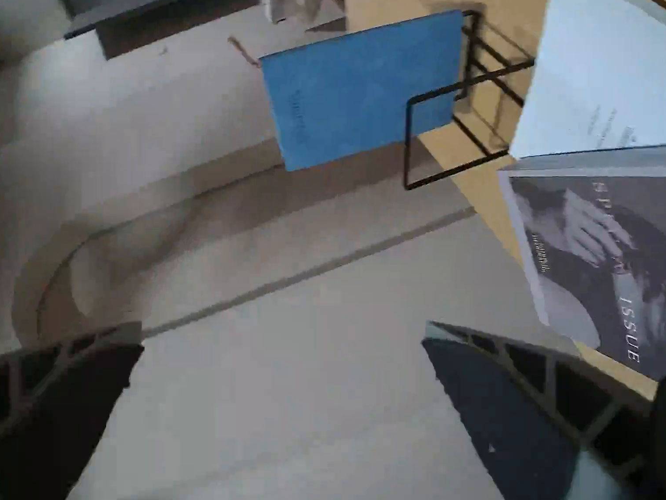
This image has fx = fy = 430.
If the camera's view of one object were obstructed by the other after lining them up, which would be doing the obstructing, the large thin white book at pixel <617, 64> or the blue book at pixel <358, 89>?
[1] the blue book
[2] the large thin white book
-> [2]
If the large thin white book at pixel <617, 64> were in the middle of the frame, which direction, left or right, would the camera turn to put the blue book at pixel <358, 89> there instead?
[1] left
[2] right
-> [1]
Cutting the print down the middle and keeping only the right piece, would you still have most of the large thin white book at pixel <617, 64>?
[1] no
[2] yes
-> [2]
